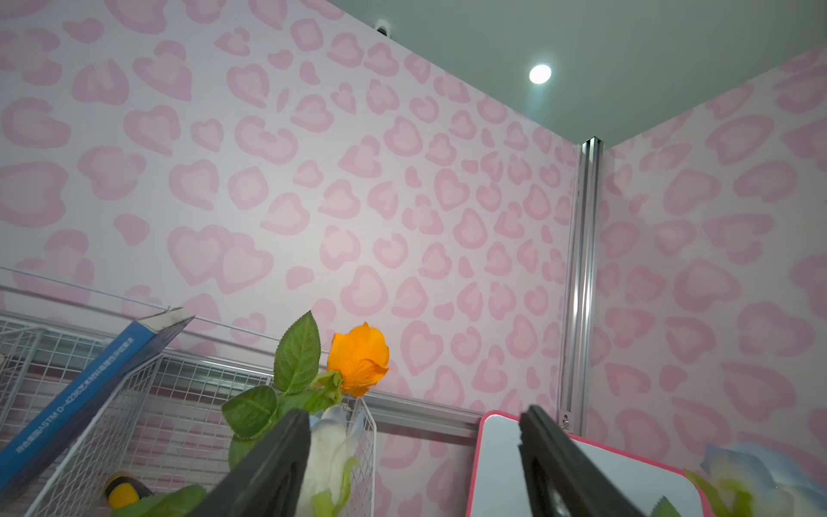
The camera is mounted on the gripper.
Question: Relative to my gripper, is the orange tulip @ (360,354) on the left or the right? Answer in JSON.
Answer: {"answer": "left"}

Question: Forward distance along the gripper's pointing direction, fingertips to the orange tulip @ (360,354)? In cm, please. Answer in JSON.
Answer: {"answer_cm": 14.7}

